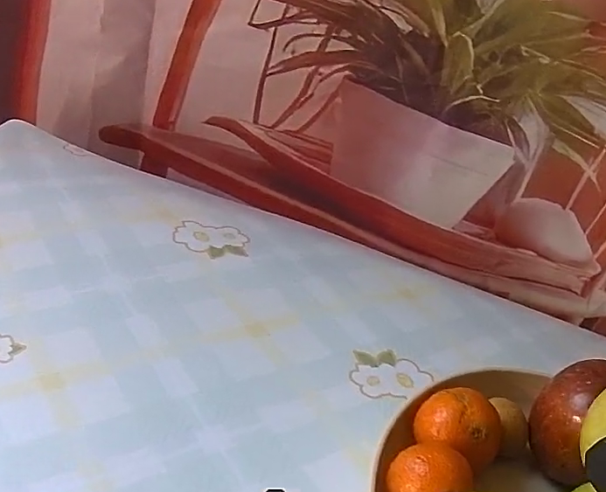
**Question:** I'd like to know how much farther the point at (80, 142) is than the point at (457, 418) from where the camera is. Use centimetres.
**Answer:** 27.9

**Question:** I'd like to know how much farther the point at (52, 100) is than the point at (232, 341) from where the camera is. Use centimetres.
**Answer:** 19.9

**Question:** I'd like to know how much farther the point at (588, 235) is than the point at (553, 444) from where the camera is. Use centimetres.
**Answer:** 23.1

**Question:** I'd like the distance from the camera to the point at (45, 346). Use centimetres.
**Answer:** 27.8

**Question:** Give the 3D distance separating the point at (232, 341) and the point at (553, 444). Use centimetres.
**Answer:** 15.8

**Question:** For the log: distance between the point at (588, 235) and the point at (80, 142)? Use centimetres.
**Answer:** 42.6

